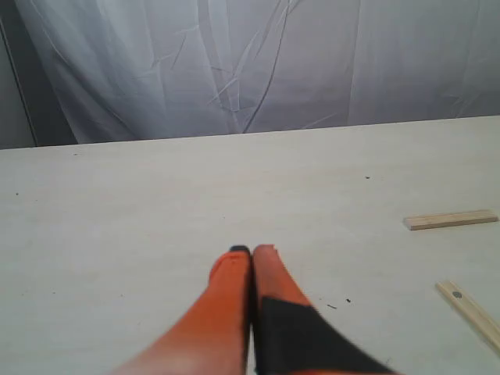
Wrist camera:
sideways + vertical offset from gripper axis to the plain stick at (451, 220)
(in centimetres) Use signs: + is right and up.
(+23.5, -14.3)
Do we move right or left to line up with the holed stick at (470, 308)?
right
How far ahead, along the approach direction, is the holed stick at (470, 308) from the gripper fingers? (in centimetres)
17.8
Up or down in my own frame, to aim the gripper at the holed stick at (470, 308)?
down
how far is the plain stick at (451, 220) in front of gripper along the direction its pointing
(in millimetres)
304
